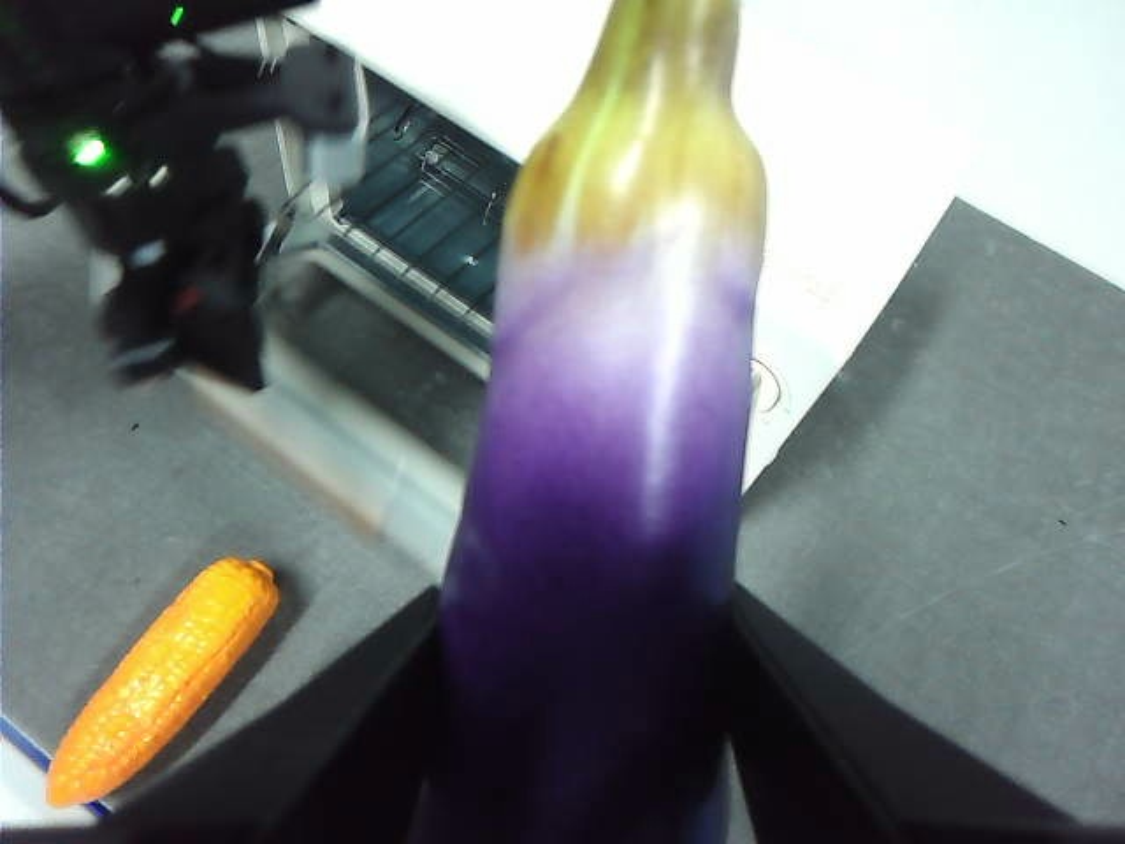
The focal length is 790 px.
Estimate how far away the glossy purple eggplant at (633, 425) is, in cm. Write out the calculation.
Physical span: about 3.2 cm
Edge pixels: (485, 414), (746, 435)
Span in the image = sqrt((746 - 485)^2 + (435 - 414)^2) = 262 px
Distance from the camera = focal length * physical span / span in the image = 790 * 3.2 / 262 = 9.6 cm
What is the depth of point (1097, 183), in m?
0.68
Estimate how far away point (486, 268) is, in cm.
55.7
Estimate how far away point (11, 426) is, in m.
0.47
